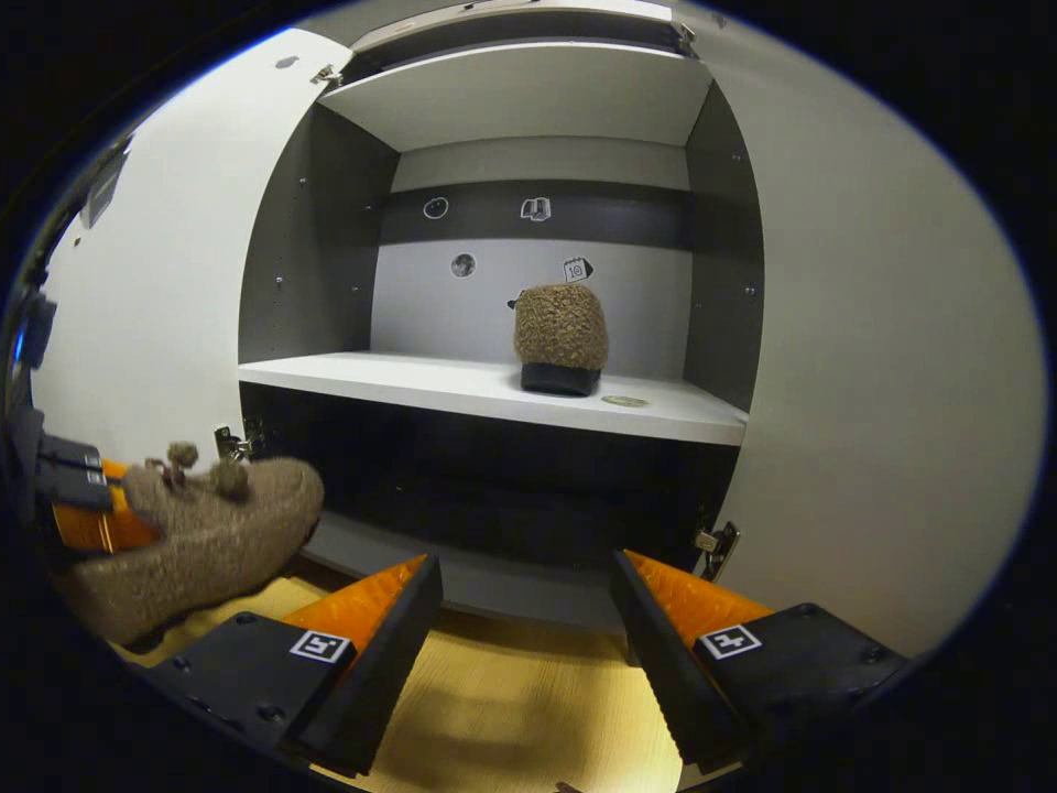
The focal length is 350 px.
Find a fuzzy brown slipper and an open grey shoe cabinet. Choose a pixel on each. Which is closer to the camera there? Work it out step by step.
Fuzzy brown slipper: at (562, 336), depth ≈ 22.1 cm
Open grey shoe cabinet: at (333, 242), depth ≈ 38.9 cm
Compare the depths: 22.1 < 38.9
Closer: fuzzy brown slipper
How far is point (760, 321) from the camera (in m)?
0.21
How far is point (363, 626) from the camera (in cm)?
8.0
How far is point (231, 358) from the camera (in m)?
0.26
